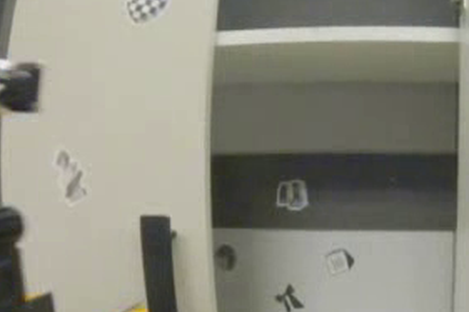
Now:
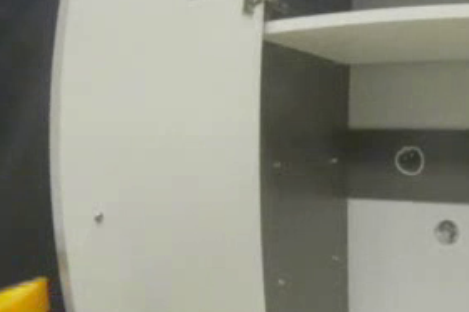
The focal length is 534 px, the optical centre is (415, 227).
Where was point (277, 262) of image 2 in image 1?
hidden
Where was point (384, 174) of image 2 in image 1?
hidden
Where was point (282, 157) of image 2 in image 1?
hidden
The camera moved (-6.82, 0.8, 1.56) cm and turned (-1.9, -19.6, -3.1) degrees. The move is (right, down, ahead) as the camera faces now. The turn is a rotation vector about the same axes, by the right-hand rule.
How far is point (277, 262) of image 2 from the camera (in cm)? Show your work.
In image 1: hidden, so can't triangulate
Estimated depth: about 67.5 cm
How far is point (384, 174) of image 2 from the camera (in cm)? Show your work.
In image 1: hidden, so can't triangulate
Estimated depth: about 88.5 cm
